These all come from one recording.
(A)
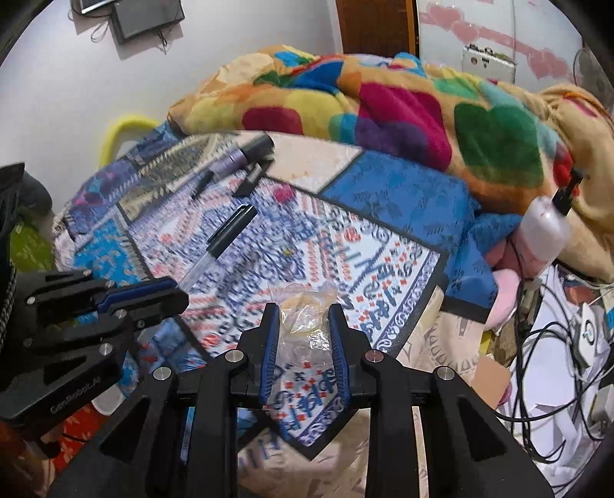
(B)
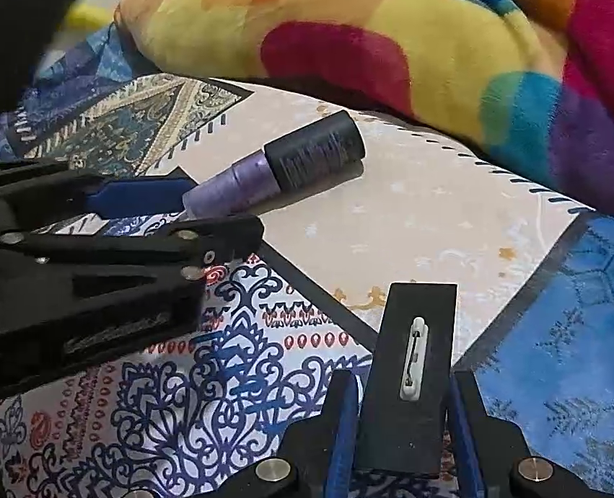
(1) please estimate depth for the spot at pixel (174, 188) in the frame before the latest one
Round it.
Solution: About 12 inches.
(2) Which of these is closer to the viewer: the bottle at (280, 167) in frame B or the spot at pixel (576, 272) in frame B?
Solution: The spot at pixel (576, 272) in frame B.
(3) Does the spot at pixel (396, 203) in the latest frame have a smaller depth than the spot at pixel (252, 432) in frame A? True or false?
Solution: False.
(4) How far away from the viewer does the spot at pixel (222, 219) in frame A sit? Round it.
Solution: About 9 inches.
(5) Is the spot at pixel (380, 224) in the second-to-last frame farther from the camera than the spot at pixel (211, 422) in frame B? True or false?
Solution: True.
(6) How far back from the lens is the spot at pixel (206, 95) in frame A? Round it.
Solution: About 20 inches.
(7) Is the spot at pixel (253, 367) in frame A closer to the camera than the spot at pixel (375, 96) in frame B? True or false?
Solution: True.
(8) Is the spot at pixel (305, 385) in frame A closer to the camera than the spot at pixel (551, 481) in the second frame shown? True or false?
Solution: False.
